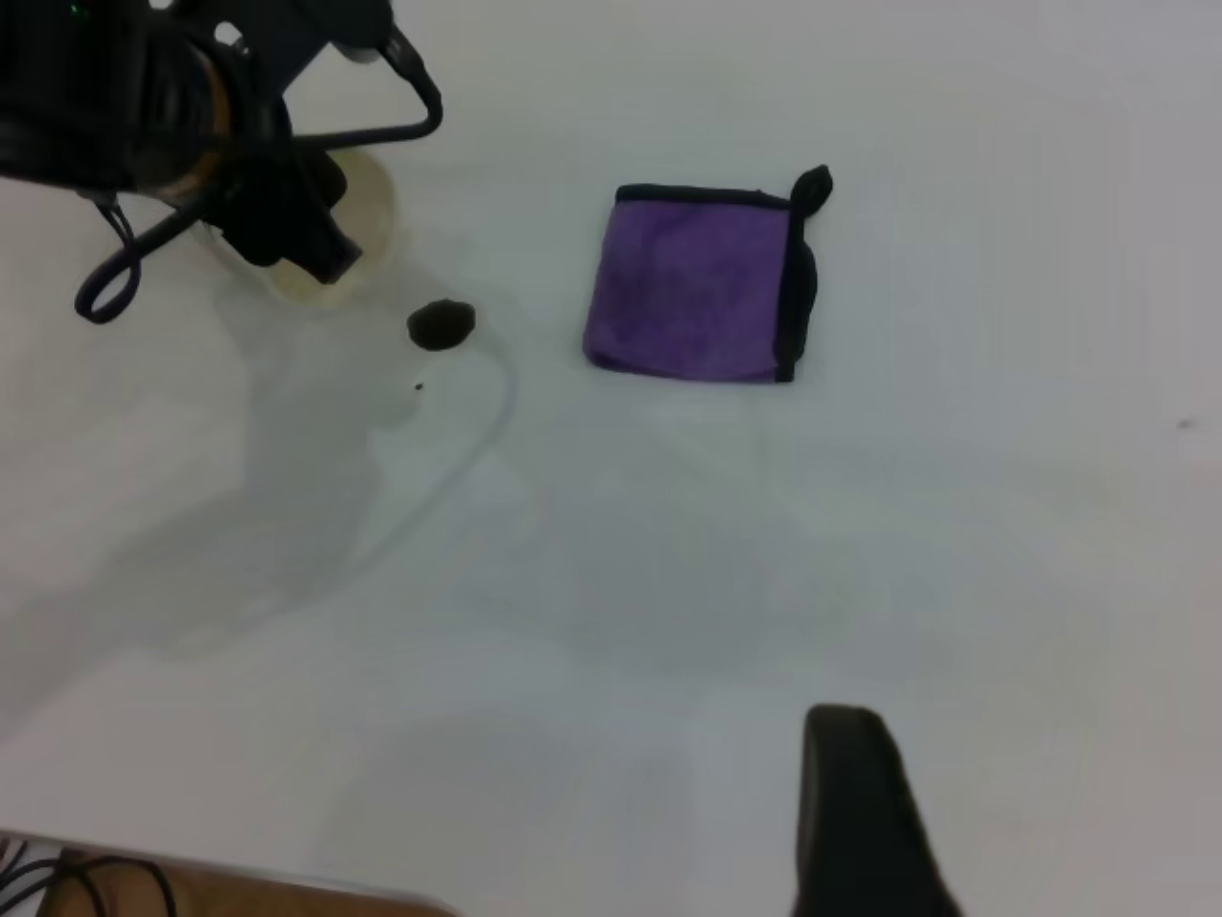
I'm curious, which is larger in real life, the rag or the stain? the rag
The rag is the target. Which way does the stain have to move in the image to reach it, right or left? right
